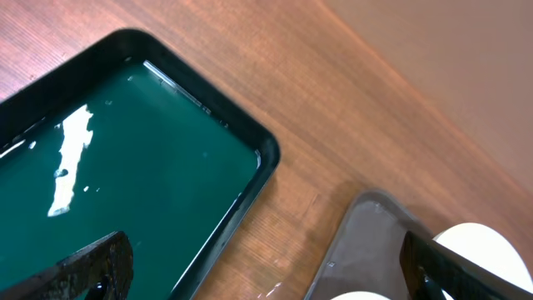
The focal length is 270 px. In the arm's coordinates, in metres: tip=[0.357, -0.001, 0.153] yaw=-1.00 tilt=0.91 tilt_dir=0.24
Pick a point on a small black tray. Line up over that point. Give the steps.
Small black tray: at (48, 96)
Where the gripper would land: (193, 254)
Offset right in the picture ≈ -0.127 m
Offset up in the picture ≈ 0.113 m
Picture right, in the arm's axes = (cos(yaw), sin(yaw)) = (cos(-1.00), sin(-1.00)) = (0.540, -0.841)
Picture up, in the arm's axes = (-sin(yaw), cos(yaw)) = (0.841, 0.540)
Move = offset right · picture right + offset up · picture up = -0.127 · (0.540, -0.841) + 0.113 · (0.841, 0.540) = (0.026, 0.168) m
Target = tip + move = (0.357, -0.001) + (0.026, 0.168) = (0.383, 0.167) m
Length of the move = √(0.026² + 0.168²) = 0.170 m
Lined up before moving (within 0.02 m)? 0.170 ≥ 0.02, so no
